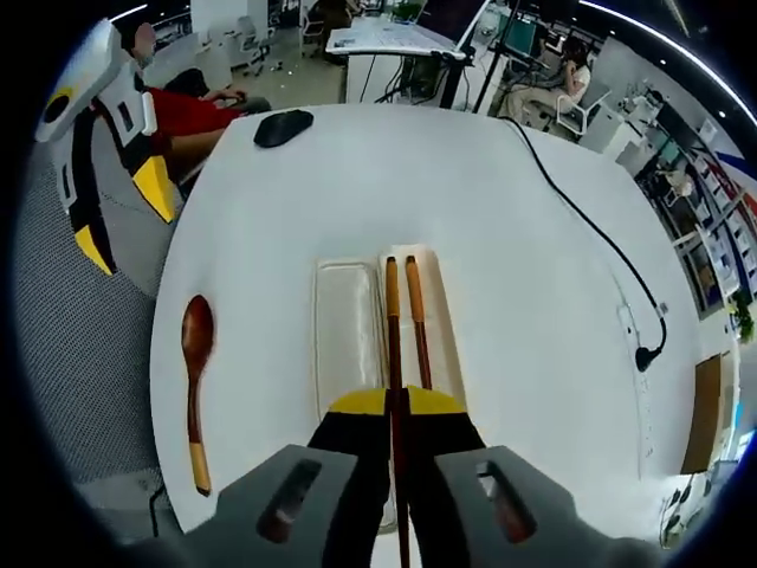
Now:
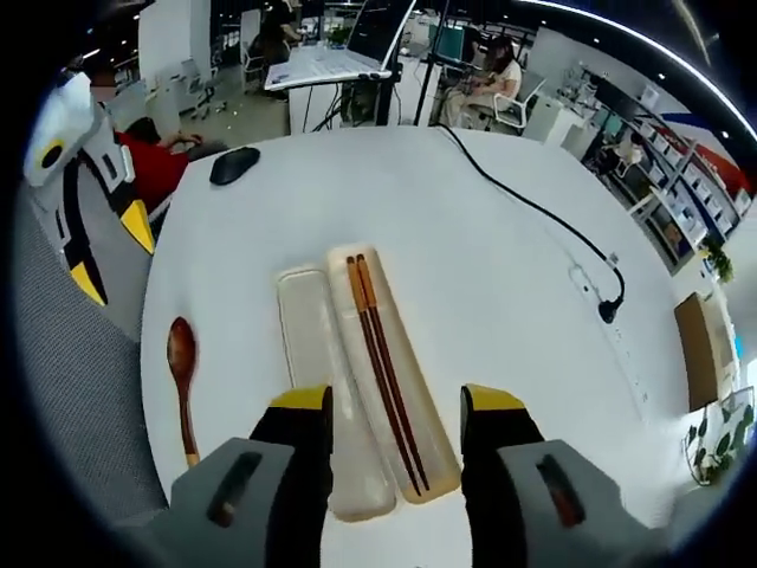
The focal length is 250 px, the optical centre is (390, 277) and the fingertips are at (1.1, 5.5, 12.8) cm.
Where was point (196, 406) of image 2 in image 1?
[206, 393]
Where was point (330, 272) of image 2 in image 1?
[380, 271]
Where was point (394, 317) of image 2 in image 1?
[444, 336]
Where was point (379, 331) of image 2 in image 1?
[422, 349]
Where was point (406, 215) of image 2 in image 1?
[468, 216]
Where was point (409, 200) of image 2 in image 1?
[474, 199]
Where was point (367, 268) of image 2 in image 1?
[417, 272]
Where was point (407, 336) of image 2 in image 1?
[458, 361]
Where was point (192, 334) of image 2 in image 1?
[211, 315]
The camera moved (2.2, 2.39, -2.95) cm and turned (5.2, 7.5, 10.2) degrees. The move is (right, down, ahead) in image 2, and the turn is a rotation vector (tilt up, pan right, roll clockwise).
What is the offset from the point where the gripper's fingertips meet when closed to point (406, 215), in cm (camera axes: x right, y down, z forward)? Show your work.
Same point in image 1: (468, 216)
Lens distortion: too large to triangulate
Depth ~ 32.1 cm
Right of the camera = (x - centre x) * depth / focal length = (406 - 390) * 32.1 / 250 = 2.1 cm
Down from the camera = (y - centre y) * depth / focal length = (215 - 277) * 32.1 / 250 = -8.0 cm
From the fingertips = (right, down, depth) - fingertips = (2.1, -8.0, 32.1) - (1.1, 5.5, 12.8) = (1.0, -13.5, 19.3) cm
Between the fingers? no
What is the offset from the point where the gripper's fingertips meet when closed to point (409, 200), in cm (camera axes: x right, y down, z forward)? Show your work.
Same point in image 1: (474, 199)
Lens distortion: too large to triangulate
Depth ~ 34.0 cm
Right of the camera ~ 2.7 cm
Down from the camera ~ -10.8 cm
From the fingertips = (right, down, depth) - fingertips = (2.7, -10.8, 34.0) - (1.1, 5.5, 12.8) = (1.6, -16.3, 21.2) cm
Between the fingers? no
